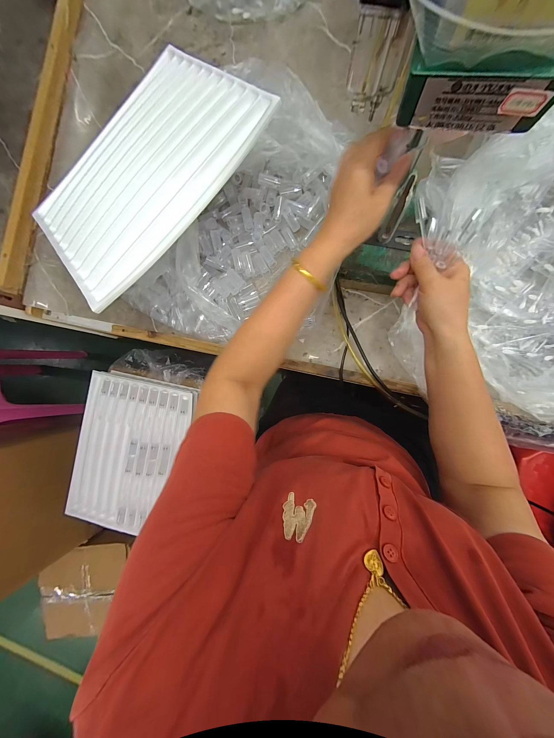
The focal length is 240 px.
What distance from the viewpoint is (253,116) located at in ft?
1.081

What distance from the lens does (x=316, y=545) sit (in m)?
0.190

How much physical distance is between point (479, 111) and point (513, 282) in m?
0.341

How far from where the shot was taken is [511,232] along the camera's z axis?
34.4 cm

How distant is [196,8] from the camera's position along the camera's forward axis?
50.5 centimetres

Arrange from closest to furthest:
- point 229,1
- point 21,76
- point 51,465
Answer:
1. point 229,1
2. point 21,76
3. point 51,465

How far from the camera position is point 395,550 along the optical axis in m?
0.209

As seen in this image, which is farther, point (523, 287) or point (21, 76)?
point (21, 76)

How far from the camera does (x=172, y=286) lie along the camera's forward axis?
46.2 cm

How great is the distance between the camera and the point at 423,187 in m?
0.352

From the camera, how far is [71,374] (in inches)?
56.45

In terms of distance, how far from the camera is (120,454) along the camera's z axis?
0.633m

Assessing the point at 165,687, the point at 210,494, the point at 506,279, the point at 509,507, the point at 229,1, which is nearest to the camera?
the point at 165,687

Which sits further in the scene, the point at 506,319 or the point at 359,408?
the point at 359,408

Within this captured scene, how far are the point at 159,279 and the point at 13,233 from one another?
35.0 cm

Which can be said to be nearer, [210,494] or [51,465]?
[210,494]

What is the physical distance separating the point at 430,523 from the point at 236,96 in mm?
585

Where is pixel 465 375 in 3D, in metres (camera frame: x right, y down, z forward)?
(0.227, 0.008, 0.285)

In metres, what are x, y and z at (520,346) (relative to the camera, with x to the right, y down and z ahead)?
(0.399, -0.037, 0.389)

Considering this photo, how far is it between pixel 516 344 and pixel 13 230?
997 millimetres

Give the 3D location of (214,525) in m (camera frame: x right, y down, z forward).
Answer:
(-0.046, 0.117, 0.177)

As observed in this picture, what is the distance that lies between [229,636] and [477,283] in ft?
1.702

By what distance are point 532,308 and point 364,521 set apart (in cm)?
42.1
